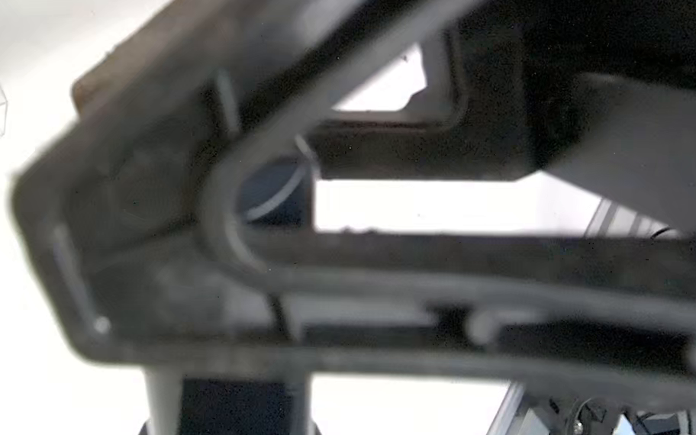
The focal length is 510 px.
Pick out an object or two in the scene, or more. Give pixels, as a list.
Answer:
- black lipstick (223, 414)

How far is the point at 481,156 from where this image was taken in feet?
0.328

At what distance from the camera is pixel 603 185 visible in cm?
9.6

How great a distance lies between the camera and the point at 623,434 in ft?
1.601

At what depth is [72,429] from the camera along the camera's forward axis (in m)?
0.255

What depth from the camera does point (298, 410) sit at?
7.0cm
